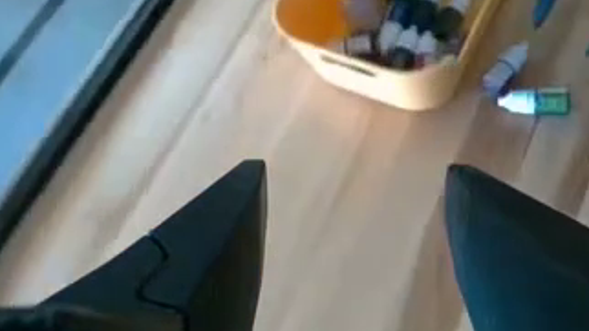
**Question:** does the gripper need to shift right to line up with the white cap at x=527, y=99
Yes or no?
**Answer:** Yes

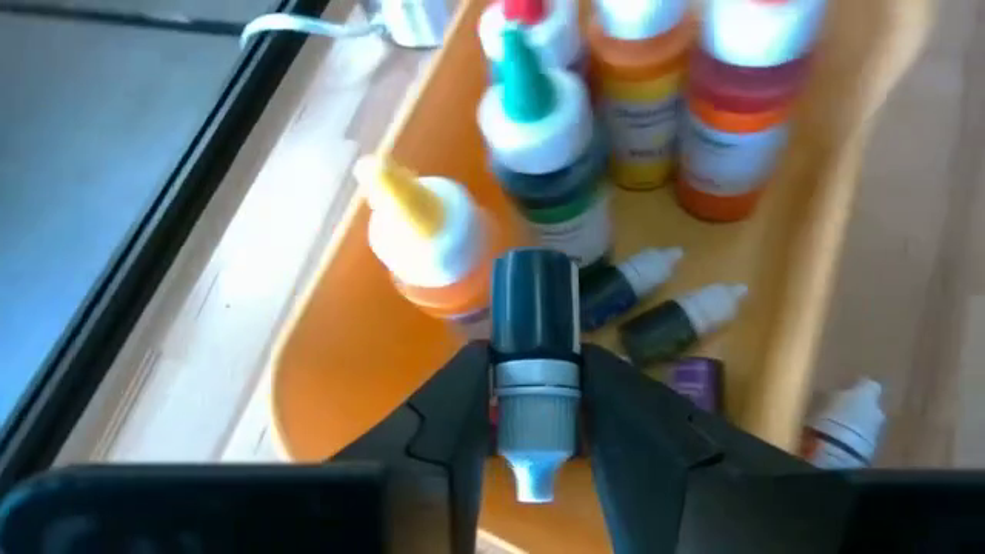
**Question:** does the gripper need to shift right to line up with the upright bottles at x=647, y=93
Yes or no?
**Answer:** Yes

